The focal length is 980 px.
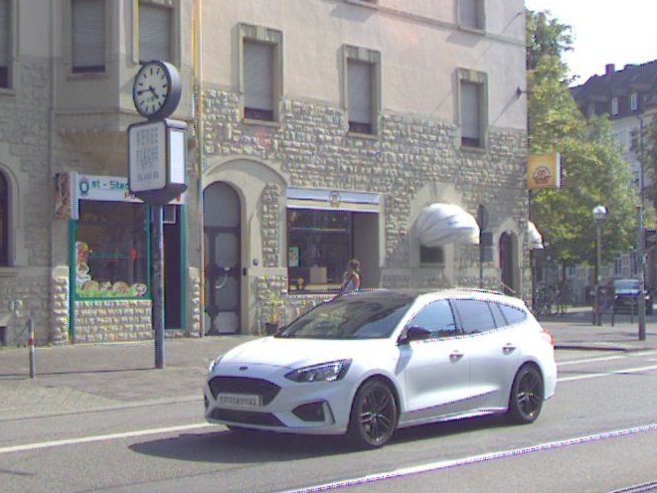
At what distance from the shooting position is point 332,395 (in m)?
9.34

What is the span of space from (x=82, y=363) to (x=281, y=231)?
982cm

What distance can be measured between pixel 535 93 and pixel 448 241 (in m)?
12.7

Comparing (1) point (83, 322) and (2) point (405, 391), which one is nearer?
(2) point (405, 391)

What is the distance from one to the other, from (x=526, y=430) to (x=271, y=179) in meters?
15.6

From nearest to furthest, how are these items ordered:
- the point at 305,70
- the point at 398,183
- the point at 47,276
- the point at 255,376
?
the point at 255,376 → the point at 47,276 → the point at 305,70 → the point at 398,183

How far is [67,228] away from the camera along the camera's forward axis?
2005 centimetres

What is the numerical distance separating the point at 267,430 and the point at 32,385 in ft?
17.2

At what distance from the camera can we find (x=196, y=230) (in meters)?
22.8

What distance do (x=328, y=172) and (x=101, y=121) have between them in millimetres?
8049

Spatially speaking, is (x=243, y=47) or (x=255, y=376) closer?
(x=255, y=376)

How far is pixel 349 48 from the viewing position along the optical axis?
27.3 meters

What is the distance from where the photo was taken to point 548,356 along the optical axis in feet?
39.4

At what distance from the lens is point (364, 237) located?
91.7ft

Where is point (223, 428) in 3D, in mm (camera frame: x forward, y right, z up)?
(9949, -1076, -1783)

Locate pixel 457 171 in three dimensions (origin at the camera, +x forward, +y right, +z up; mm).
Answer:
(30615, 3666, 2136)

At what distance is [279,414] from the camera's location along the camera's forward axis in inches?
379

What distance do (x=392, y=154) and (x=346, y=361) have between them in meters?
19.2

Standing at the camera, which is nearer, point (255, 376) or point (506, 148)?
point (255, 376)

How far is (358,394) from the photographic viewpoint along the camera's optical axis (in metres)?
9.38

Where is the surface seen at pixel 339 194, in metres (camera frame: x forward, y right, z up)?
(26.66, 0.21, 1.32)

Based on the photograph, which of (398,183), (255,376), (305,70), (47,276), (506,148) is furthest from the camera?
(506,148)

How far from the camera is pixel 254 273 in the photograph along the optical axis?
2429 cm
